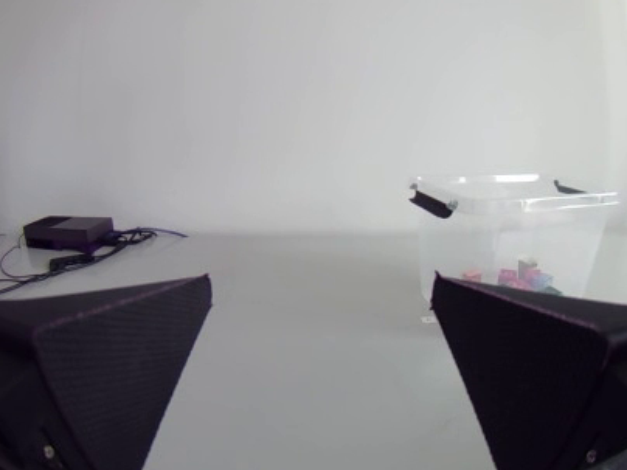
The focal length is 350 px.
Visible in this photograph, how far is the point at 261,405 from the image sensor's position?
30.9cm

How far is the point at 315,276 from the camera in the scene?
60.1cm

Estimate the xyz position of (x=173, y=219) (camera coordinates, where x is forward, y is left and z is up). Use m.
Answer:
(0.825, 0.348, 0.032)

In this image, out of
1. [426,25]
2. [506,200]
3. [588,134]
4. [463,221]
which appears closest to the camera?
[506,200]

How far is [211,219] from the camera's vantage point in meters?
0.821

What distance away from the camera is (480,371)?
84mm

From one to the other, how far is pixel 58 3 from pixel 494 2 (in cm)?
119.7

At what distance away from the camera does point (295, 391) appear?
0.331 meters

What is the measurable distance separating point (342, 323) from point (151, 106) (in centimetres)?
66.3

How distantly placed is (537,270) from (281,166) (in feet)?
1.872

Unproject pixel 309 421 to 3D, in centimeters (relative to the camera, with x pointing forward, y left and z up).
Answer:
(29.0, 0.4, -17.1)

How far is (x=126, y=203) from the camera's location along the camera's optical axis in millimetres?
817

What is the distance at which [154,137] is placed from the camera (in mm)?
763

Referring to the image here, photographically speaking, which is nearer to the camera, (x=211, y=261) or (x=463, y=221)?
(x=463, y=221)

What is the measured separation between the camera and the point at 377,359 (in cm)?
37.8

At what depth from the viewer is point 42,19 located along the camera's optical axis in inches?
25.83

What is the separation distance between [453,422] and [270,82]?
28.10 inches

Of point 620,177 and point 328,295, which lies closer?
point 328,295

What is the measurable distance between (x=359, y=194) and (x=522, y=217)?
473mm

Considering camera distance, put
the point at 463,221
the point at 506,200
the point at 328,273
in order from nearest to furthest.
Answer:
the point at 506,200, the point at 463,221, the point at 328,273

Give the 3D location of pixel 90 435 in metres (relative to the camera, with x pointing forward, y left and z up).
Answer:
(0.053, 0.045, -0.043)

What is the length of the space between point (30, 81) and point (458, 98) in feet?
3.899

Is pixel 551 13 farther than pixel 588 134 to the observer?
No
